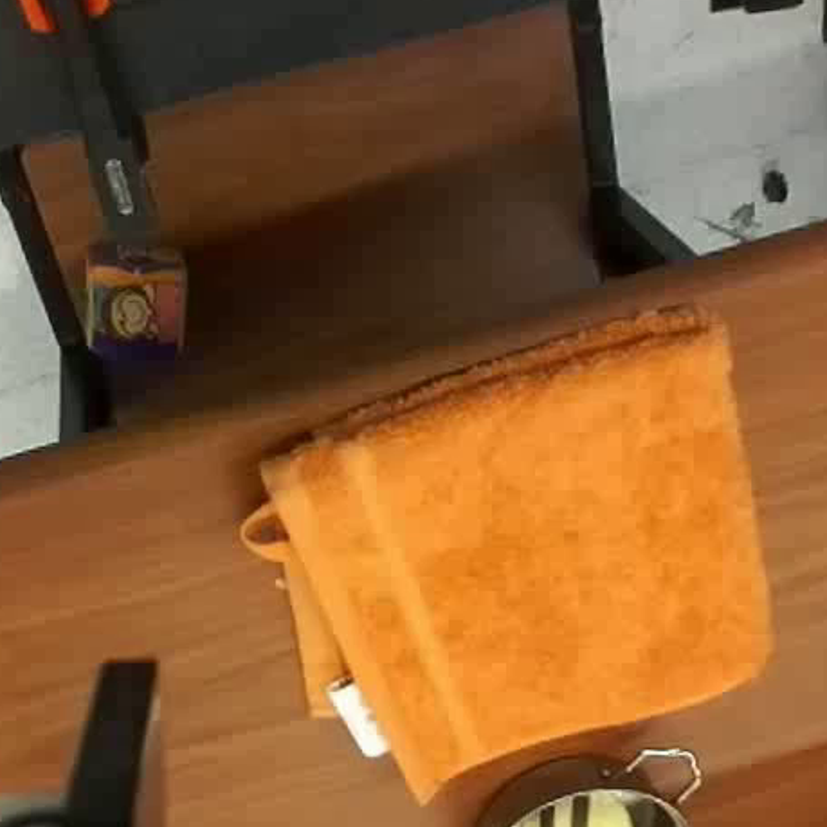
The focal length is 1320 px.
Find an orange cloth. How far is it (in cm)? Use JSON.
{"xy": [552, 564], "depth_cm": 53.3}
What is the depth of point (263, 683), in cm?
58.6
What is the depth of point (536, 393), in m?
0.483
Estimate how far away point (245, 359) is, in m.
1.196
